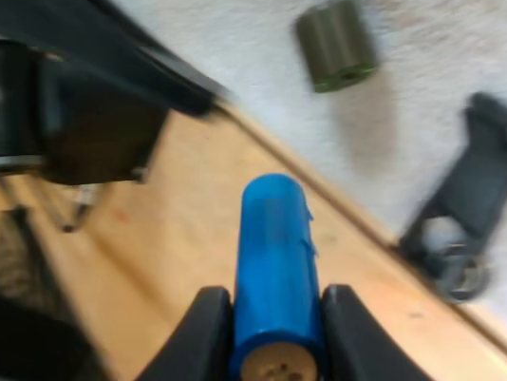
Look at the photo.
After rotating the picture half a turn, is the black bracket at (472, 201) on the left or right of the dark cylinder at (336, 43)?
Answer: left
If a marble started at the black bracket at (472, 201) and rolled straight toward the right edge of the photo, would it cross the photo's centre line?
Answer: no
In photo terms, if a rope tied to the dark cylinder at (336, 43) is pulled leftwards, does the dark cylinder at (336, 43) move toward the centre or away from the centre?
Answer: toward the centre
